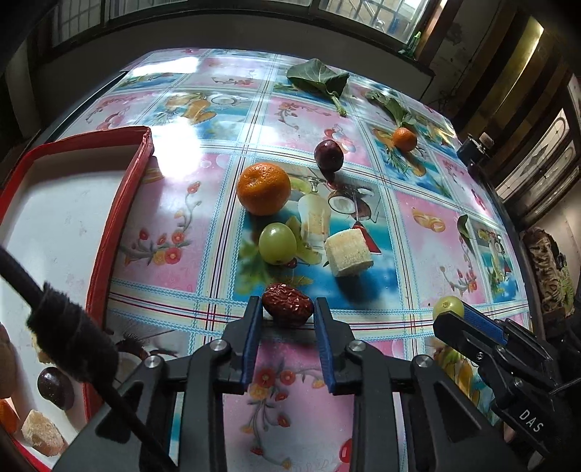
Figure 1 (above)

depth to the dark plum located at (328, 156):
184 millimeters
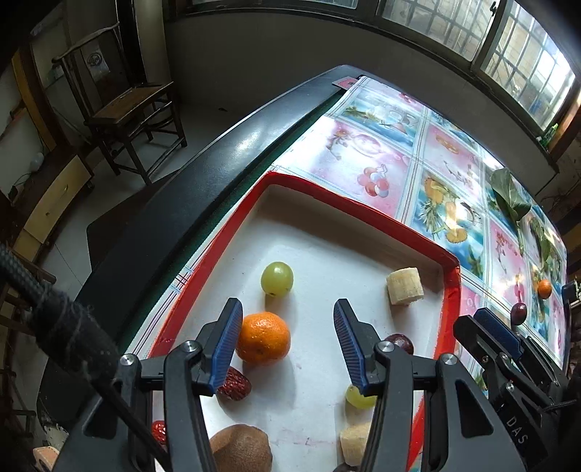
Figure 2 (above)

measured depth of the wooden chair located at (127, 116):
706 millimeters
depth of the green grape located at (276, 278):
152 millimeters
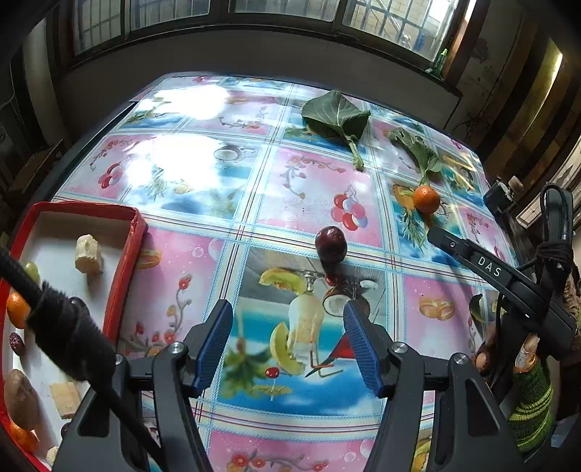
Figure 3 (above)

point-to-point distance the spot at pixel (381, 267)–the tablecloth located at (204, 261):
157 millimeters
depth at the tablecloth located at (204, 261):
173 millimeters
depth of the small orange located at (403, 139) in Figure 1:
252 millimeters
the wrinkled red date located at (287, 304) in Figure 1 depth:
114 millimeters
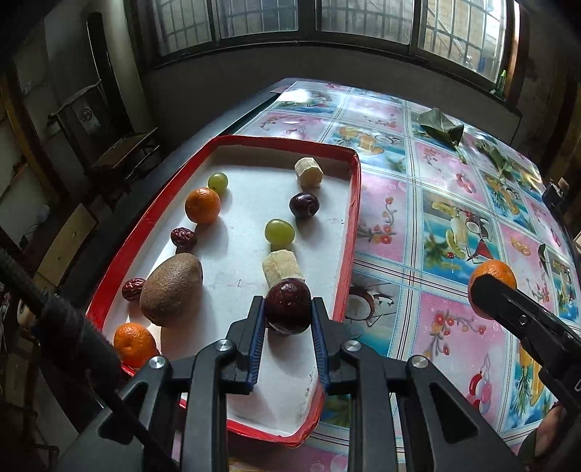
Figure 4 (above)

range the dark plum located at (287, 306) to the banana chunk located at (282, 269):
53 millimeters
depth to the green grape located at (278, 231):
189 millimeters
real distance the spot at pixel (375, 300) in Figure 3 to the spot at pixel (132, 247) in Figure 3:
201 millimeters
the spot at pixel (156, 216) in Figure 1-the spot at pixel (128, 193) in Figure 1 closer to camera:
the spot at pixel (128, 193) in Figure 1
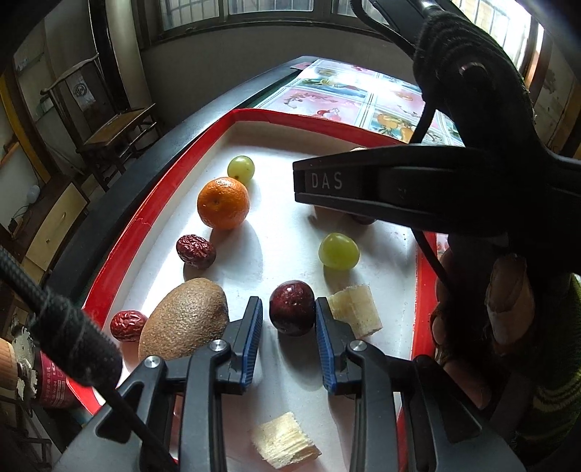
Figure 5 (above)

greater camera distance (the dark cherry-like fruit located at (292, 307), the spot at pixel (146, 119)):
the spot at pixel (146, 119)
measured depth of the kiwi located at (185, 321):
89 millimeters
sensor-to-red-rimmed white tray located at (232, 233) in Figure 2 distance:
168 millimeters
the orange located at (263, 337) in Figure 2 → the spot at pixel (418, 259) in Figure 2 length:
156 millimeters
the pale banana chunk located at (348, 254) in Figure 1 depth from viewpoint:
135 millimeters
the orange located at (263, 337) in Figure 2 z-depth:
121 millimeters
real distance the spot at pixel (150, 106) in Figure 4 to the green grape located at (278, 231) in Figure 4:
1962 millimeters
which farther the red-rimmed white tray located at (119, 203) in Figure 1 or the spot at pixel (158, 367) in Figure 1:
the red-rimmed white tray located at (119, 203) in Figure 1
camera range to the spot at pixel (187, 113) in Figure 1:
209 millimeters
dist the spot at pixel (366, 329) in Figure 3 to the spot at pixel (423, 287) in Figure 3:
143 millimeters
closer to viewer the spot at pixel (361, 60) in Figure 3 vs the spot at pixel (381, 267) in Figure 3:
the spot at pixel (381, 267) in Figure 3
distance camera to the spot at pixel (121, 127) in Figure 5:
813 millimeters
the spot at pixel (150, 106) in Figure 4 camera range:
1317 millimeters
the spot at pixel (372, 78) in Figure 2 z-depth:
387 millimeters
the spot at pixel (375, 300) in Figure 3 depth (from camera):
177 millimeters
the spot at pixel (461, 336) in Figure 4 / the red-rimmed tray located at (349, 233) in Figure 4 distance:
144 millimeters
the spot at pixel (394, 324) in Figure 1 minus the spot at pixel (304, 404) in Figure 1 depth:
37 millimeters
